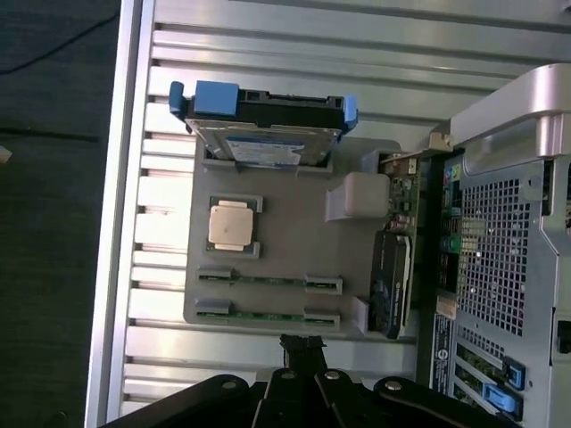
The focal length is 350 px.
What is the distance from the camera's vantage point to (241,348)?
0.372m

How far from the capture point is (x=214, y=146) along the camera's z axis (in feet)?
0.932

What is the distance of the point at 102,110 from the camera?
1.231 m

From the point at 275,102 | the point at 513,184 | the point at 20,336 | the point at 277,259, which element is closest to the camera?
the point at 275,102

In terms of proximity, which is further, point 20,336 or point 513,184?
point 20,336

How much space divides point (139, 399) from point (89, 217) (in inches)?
39.78

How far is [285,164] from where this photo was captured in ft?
1.116

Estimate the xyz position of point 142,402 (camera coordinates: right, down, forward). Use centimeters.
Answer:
(-15.2, 19.7, 37.0)

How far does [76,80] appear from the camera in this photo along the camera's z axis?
123.7 cm

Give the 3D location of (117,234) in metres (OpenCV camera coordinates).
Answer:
(-0.180, 0.018, 0.375)

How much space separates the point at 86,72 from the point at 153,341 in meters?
1.224

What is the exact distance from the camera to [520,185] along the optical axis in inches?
9.79

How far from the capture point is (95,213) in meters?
1.213

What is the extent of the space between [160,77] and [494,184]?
1.125 ft

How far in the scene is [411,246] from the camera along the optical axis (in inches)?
11.71

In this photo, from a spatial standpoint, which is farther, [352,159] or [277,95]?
[352,159]

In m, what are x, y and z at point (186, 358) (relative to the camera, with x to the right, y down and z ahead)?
(-0.105, 0.150, 0.371)

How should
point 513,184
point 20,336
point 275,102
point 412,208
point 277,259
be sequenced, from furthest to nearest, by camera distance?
point 20,336 > point 277,259 > point 412,208 > point 513,184 > point 275,102

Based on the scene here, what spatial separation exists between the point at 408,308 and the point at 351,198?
0.126 meters

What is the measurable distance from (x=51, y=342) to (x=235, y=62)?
49.68 inches

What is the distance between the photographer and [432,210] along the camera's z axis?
0.367m

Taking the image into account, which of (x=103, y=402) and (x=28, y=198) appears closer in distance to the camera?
(x=103, y=402)

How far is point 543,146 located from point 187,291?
1.073ft
